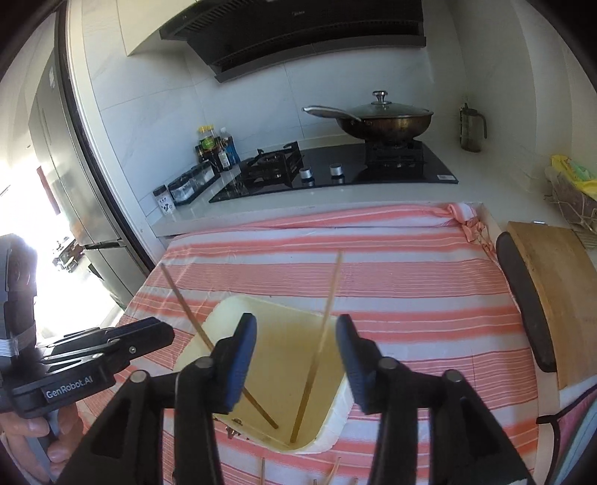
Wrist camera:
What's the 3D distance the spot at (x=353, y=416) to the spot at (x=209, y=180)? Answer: 96.2 centimetres
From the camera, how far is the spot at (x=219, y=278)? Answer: 47.7 centimetres
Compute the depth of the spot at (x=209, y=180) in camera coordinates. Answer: 90.0 centimetres
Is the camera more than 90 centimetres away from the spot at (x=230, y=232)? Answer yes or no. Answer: no
